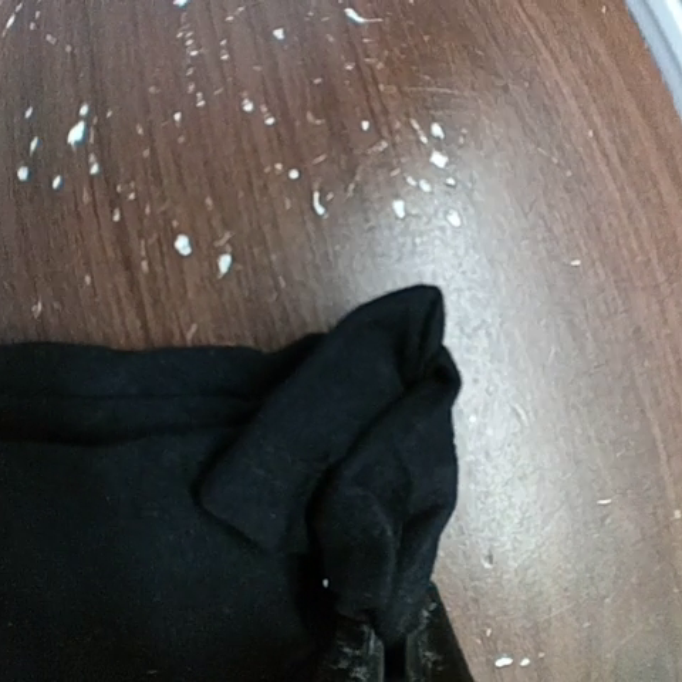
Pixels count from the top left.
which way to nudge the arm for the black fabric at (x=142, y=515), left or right left
